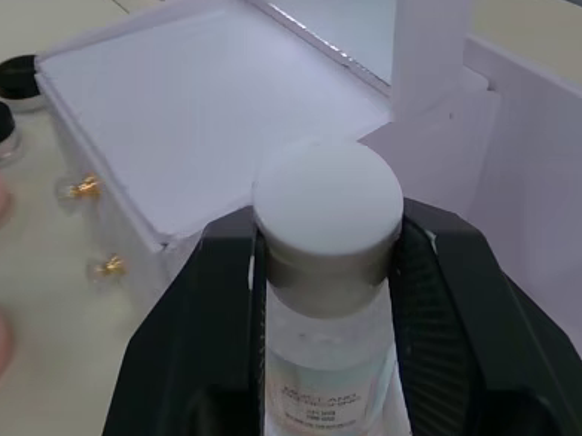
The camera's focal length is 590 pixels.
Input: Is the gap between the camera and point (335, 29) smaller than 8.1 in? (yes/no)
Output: No
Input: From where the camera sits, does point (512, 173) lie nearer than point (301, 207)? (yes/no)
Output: No
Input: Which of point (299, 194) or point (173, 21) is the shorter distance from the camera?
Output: Point (299, 194)
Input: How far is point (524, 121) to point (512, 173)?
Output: 1.2 in
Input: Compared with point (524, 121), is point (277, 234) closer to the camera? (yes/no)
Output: Yes
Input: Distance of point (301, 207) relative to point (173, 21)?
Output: 10.5 in
